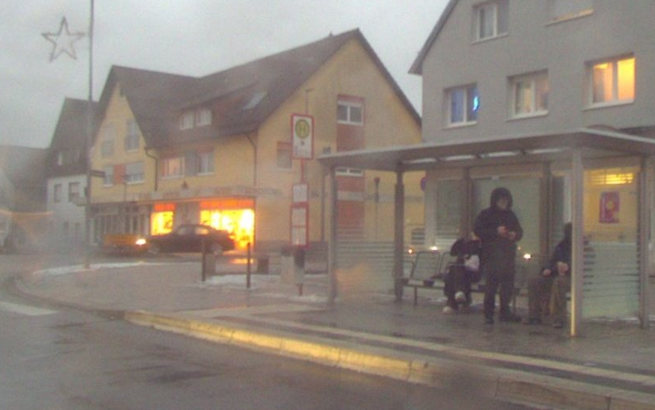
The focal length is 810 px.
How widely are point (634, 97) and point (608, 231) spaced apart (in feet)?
45.3

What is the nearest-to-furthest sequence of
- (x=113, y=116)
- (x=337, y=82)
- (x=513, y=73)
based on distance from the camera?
(x=513, y=73) → (x=337, y=82) → (x=113, y=116)

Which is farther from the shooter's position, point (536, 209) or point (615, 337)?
point (536, 209)

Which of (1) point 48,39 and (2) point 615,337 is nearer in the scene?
(2) point 615,337

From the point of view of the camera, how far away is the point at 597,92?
2455 cm

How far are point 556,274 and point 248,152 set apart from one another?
106 feet

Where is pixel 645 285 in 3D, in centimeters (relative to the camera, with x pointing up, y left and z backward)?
(-98, -398, -1006)

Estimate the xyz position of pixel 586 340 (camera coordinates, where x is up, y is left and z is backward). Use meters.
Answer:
(-1.48, -2.91, -9.05)

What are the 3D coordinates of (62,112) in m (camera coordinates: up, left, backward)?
(7.48, 22.09, -67.29)

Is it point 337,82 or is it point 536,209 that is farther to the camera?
point 337,82

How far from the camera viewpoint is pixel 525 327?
1041cm

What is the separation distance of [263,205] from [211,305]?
28042mm

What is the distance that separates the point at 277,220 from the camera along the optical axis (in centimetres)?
4169

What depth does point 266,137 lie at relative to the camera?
41452mm

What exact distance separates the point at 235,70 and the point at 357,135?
535 inches

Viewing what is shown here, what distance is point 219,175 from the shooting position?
145 feet

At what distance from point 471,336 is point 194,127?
40041 mm

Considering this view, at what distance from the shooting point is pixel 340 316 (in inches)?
452

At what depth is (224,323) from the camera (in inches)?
402

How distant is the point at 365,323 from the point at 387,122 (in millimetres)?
36396

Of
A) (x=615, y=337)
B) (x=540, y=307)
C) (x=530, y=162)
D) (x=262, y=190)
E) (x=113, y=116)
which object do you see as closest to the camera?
(x=615, y=337)

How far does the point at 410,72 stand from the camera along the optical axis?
3062cm

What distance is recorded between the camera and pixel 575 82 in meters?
24.7
